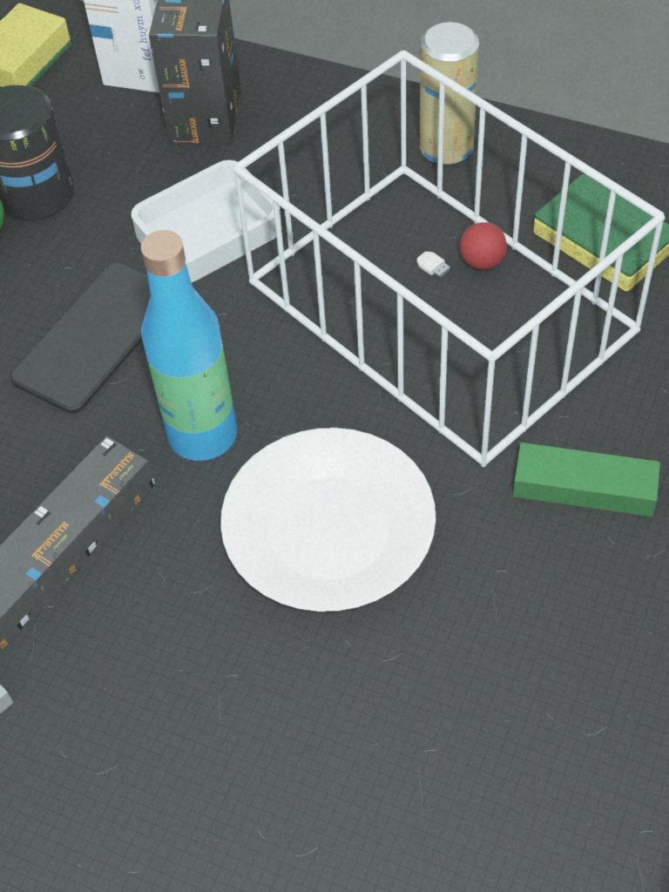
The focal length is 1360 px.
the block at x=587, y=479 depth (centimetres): 109
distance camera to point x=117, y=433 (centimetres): 116
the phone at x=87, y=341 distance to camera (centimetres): 121
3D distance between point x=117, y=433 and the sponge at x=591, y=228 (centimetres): 47
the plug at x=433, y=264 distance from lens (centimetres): 125
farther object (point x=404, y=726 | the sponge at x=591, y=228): sponge at x=591, y=228
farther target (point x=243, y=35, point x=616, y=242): point x=243, y=35
